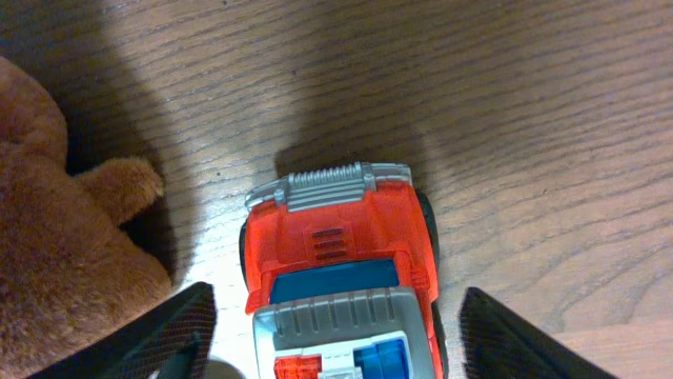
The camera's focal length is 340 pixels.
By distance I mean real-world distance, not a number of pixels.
Question: Can you estimate how far the spot at pixel column 262, row 180 is from the spot at pixel column 231, row 65? Use a full sentence.
Answer: The estimated distance from the spot at pixel column 262, row 180 to the spot at pixel column 231, row 65 is 44 millimeters.

Question: Find the real distance, not the image one, between the spot at pixel column 137, row 137 and the spot at pixel column 53, row 166. Use a full sentence.
Answer: From the spot at pixel column 137, row 137 to the spot at pixel column 53, row 166 it is 30 millimeters.

Question: Find the distance between the spot at pixel column 529, row 35 and the spot at pixel column 49, row 244. Use a full sentence.
Answer: The distance from the spot at pixel column 529, row 35 to the spot at pixel column 49, row 244 is 165 millimeters.

Question: Tell me how far into the scene the spot at pixel column 49, row 244 sits, measured from the camera. Use a full sentence.
Answer: Seen from the camera, the spot at pixel column 49, row 244 lies at a depth of 96 millimeters.

Question: How much distance separates the camera from the spot at pixel column 262, row 180? Use a full sentence.
Answer: Along the camera's viewing axis, the spot at pixel column 262, row 180 is 134 millimeters out.

Question: Depth to the spot at pixel column 231, row 65, please. Use a full sentence.
Answer: Seen from the camera, the spot at pixel column 231, row 65 lies at a depth of 123 millimeters.

